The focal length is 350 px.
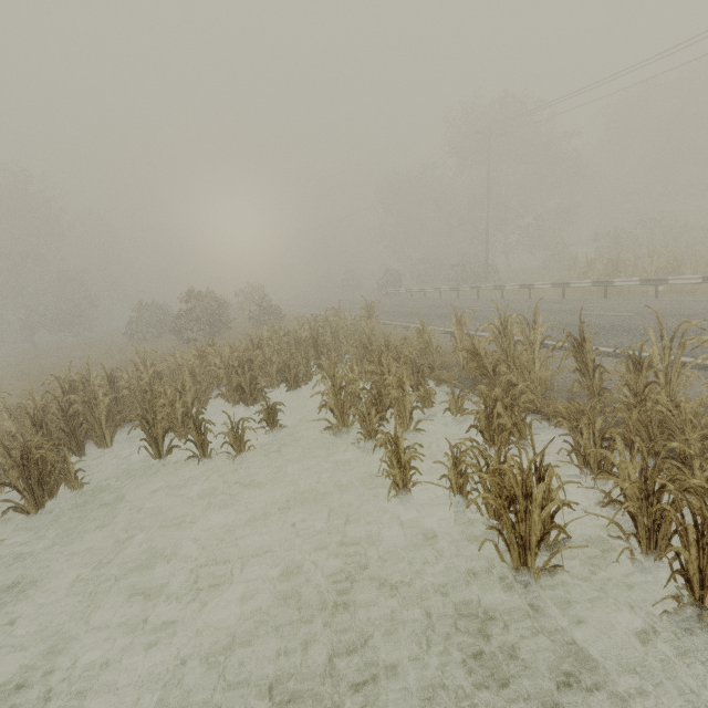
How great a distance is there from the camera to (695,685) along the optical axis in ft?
9.99

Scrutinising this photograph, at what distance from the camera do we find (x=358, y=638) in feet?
12.8

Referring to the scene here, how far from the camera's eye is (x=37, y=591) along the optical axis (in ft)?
16.9

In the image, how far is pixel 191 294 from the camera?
22812mm

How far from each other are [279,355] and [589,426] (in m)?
9.61

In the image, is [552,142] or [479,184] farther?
[479,184]

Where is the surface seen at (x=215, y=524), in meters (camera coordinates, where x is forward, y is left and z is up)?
(6.17, 2.42, -2.98)

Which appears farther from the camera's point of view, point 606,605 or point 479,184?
point 479,184

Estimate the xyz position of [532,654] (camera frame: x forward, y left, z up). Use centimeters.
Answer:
(347, -175, -295)

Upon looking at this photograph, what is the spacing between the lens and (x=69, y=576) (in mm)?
5348

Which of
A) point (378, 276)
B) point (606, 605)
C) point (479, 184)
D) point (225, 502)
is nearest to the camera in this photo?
point (606, 605)

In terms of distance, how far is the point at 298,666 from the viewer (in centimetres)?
371

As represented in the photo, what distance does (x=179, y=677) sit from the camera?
3795 millimetres

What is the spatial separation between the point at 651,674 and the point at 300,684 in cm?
325

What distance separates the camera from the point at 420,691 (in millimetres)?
3318

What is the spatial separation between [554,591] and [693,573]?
1.42 meters

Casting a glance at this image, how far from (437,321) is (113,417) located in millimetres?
13105

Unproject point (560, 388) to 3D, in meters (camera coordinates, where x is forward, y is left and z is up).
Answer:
(7.53, -4.39, -0.74)

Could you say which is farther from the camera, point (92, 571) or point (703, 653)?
point (92, 571)

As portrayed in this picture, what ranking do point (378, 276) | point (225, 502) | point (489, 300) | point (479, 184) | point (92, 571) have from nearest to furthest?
point (92, 571) < point (225, 502) < point (489, 300) < point (479, 184) < point (378, 276)
